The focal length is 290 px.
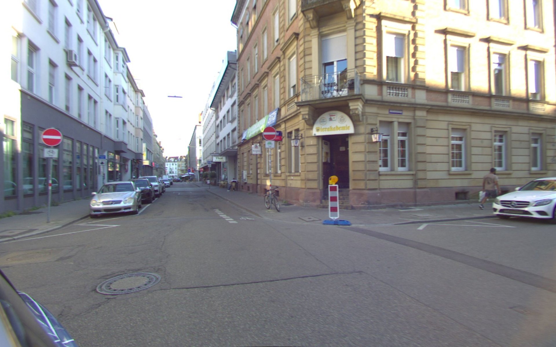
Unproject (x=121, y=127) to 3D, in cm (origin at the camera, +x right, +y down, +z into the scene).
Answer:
(-1580, -453, 3000)

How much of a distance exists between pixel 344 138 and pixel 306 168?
2.52m

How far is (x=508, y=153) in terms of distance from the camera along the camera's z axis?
14.9 m

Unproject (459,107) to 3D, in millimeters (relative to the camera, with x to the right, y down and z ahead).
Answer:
(8633, -2929, 13414)

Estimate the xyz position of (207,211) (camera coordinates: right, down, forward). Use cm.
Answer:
(-310, 179, 1361)

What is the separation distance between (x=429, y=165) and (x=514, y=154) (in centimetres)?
566

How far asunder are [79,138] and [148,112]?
48.3 m

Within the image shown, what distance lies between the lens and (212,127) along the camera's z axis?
167 feet

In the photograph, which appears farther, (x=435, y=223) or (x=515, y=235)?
(x=435, y=223)

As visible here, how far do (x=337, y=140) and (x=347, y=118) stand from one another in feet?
7.05

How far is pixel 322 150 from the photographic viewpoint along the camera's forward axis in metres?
13.2

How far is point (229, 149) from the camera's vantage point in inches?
1315

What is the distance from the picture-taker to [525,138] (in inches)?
601

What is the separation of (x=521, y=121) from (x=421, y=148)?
276 inches

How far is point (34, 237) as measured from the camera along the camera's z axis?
7695 millimetres

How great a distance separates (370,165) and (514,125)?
920 centimetres

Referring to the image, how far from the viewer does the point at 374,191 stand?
39.4 ft

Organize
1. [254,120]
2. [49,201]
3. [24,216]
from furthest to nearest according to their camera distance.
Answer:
[254,120]
[49,201]
[24,216]

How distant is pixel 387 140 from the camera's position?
1310 cm

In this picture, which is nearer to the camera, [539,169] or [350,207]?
[350,207]

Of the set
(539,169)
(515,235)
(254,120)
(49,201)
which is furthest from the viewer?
(254,120)

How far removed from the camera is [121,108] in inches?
1182

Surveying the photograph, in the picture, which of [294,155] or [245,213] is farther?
[294,155]
